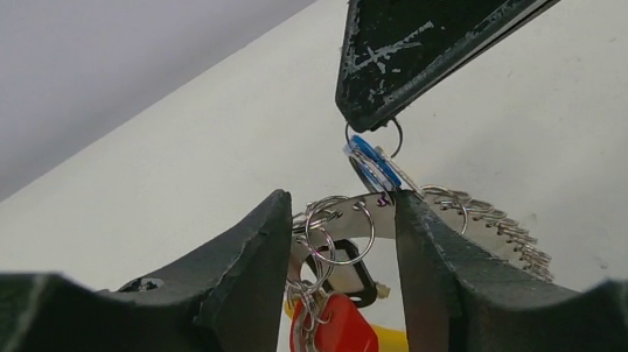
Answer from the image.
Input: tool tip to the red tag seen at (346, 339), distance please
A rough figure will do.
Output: 2 inches.
